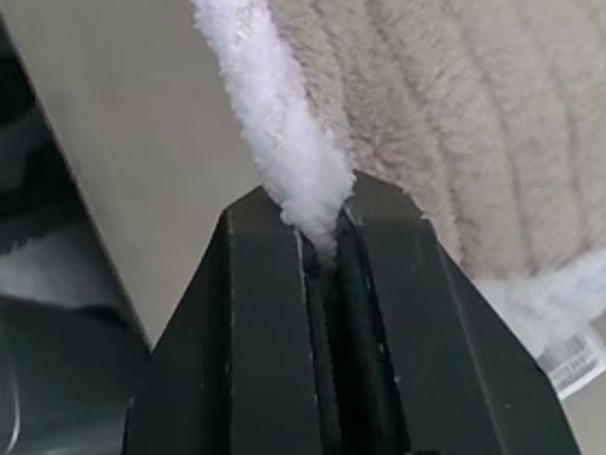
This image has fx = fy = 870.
(1) I'm trying to tell which is farther from the camera, point (250,92) or point (121,90). Reply in plain English.
Solution: My answer is point (121,90).
(2) Estimate how far from the lens point (554,401) is. No need to be exact. Reply in plain English.
Solution: About 7 centimeters from the camera.
(3) camera to point (287,132) distance pls
No need to be exact. Reply in plain English.
Solution: That's 9 centimeters.
